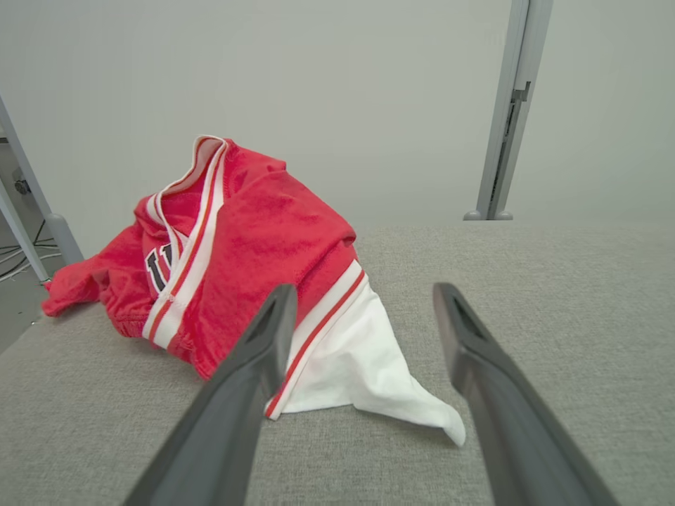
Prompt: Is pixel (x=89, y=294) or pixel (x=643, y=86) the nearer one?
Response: The nearer one is pixel (x=89, y=294).

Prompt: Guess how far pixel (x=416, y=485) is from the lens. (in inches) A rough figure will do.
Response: 6 inches from the camera.

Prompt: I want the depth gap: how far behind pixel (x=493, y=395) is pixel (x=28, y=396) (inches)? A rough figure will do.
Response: The gap is 7 inches.

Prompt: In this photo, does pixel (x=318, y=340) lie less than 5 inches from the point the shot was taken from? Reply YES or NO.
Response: NO

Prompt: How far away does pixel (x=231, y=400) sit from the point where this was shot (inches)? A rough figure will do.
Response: Looks like 3 inches.

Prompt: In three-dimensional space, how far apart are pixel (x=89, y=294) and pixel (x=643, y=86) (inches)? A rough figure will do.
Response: Approximately 37 inches.

